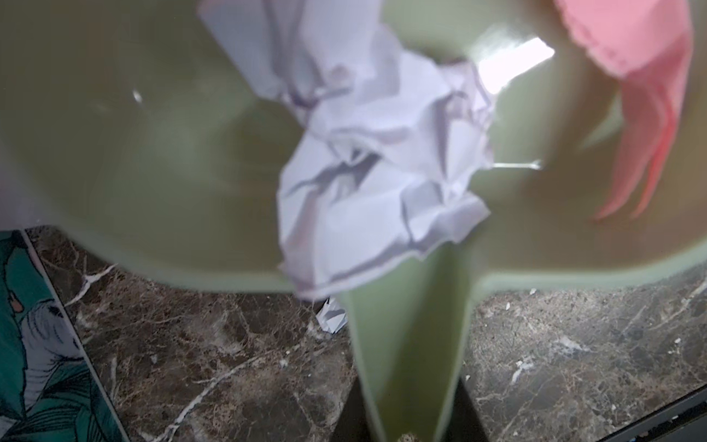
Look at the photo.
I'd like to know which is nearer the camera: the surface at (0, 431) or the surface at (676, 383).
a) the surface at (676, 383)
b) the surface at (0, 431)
a) the surface at (676, 383)

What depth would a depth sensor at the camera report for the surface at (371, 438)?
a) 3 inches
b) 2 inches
a) 3 inches

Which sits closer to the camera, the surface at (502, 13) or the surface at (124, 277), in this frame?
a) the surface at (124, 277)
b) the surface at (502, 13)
b) the surface at (502, 13)

